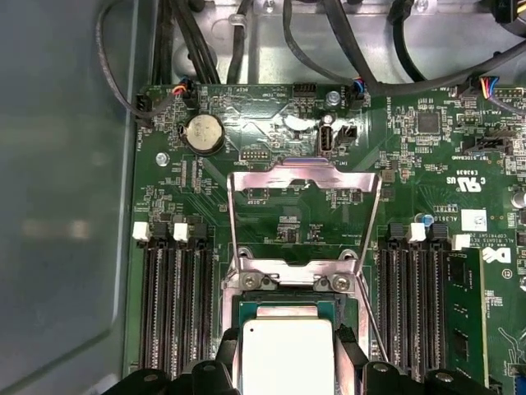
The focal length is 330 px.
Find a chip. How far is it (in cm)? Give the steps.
Location: (428, 119)
Edge pixels: (417, 123), (439, 123)
Apparent span = 439 − 417 = 22 px
True span ≈ 1.2 cm
Depth = focal length × true span ÷ apparent span = 330 × 1.2 ÷ 22 = 18.0 cm
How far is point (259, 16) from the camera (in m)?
0.20
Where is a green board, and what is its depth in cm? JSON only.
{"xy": [412, 140], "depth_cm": 17.7}
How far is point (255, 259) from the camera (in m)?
0.17
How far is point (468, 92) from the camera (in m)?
0.17
